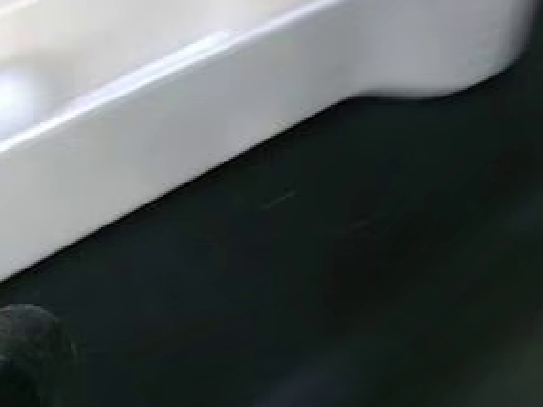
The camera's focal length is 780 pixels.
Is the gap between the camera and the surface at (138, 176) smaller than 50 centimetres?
yes
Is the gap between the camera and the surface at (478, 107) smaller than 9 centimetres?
no
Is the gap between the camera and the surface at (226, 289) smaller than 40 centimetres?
yes
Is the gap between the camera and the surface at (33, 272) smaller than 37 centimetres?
yes
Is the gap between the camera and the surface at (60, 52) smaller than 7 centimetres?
no
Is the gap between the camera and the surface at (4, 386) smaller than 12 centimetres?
yes
